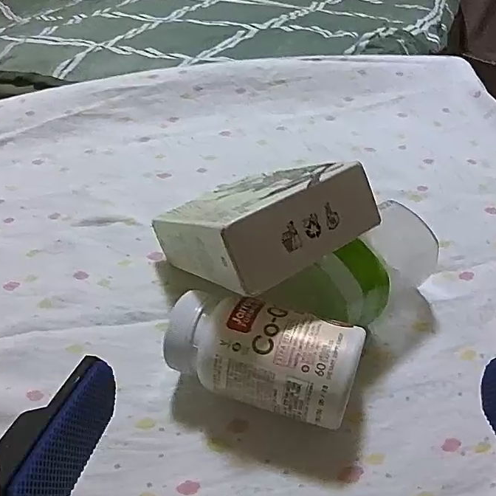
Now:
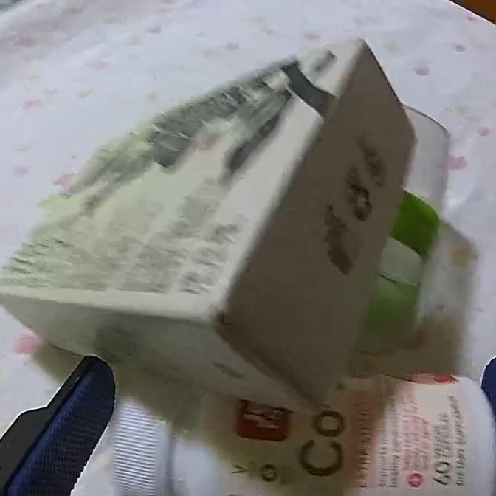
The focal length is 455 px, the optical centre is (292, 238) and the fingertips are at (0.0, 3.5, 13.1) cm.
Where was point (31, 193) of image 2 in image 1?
[200, 185]
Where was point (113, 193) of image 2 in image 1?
[231, 195]
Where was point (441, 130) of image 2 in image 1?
[433, 238]
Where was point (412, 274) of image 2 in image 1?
[347, 288]
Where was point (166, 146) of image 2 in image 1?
[264, 183]
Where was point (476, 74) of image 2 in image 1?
out of view
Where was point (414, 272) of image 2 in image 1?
[351, 290]
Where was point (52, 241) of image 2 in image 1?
[194, 206]
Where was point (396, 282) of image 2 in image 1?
[329, 278]
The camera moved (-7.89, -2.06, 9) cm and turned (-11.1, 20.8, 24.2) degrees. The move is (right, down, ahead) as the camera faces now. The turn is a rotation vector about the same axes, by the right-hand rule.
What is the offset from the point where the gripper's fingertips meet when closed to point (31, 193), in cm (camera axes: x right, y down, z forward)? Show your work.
Same point in image 1: (200, 185)
Lens distortion: too large to triangulate
Depth ~ 18.2 cm
Right of the camera ~ -11.9 cm
Down from the camera ~ -2.1 cm
From the fingertips = (right, down, depth) - fingertips = (-11.9, -2.1, 18.2) - (0.0, 3.5, 13.1) = (-11.9, -5.6, 5.1) cm
Would the fingertips close on that exact spot? no
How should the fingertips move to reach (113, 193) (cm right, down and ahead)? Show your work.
Same point in image 1: (231, 195)
Lens distortion: too large to triangulate
Depth ~ 11.2 cm
Right of the camera ~ -4.7 cm
Down from the camera ~ -1.2 cm
From the fingertips = (right, down, depth) - fingertips = (-4.7, -1.2, 11.2) - (0.0, 3.5, 13.1) = (-4.7, -4.7, -1.9) cm
Would the fingertips close on that exact spot? no
